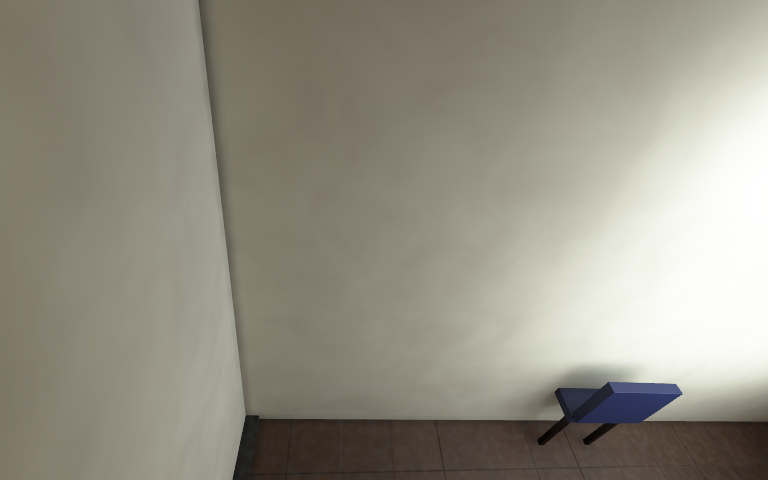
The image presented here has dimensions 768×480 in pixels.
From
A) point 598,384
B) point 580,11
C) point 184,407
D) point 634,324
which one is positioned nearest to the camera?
point 580,11

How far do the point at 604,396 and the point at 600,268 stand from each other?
861mm

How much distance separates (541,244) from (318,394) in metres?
1.51

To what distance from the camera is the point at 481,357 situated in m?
2.01

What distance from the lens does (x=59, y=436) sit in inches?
19.95

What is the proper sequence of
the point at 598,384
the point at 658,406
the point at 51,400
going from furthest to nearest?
the point at 598,384
the point at 658,406
the point at 51,400

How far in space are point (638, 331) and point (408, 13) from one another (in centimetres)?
198.1

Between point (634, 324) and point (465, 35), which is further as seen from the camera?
point (634, 324)

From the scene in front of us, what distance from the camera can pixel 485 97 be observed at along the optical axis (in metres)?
1.06

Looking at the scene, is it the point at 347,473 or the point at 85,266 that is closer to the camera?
the point at 85,266

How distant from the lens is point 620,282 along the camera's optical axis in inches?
65.61

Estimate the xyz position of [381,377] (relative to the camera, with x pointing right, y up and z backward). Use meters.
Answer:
(-0.014, -0.782, -2.068)

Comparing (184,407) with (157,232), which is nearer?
(157,232)

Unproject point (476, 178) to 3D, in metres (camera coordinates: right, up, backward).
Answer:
(0.314, 0.209, -1.236)

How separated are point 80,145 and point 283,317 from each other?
4.107 ft

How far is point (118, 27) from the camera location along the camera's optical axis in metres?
0.55

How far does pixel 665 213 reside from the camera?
1407mm

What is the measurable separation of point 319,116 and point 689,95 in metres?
1.11

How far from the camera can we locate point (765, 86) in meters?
1.10

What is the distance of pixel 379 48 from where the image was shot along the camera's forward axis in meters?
0.95

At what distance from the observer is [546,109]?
1.09 meters

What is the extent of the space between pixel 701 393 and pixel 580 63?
2.77 metres

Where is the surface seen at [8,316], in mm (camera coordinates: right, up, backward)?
(-414, -84, -401)
